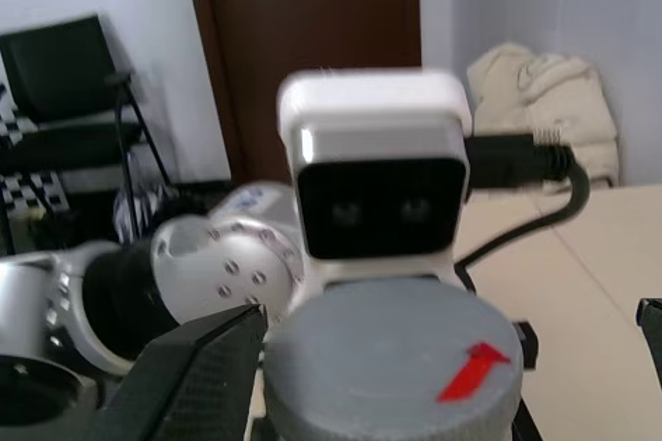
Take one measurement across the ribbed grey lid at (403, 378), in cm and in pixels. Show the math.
Real size: about 3.8 cm
Edge pixels: (266, 378), (521, 378)
Apparent size = 521 - 266 = 255 px
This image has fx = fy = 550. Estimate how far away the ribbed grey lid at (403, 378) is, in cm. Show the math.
Distance = focal length * real size / apparent size = 550 * 3.8 / 255 = 8.2 cm
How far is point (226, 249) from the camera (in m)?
0.217
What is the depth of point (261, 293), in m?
0.220
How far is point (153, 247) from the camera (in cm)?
22.8
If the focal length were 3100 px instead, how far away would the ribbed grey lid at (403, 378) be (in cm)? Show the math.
Distance = focal length * real size / apparent size = 3100 * 3.8 / 255 = 46.2 cm
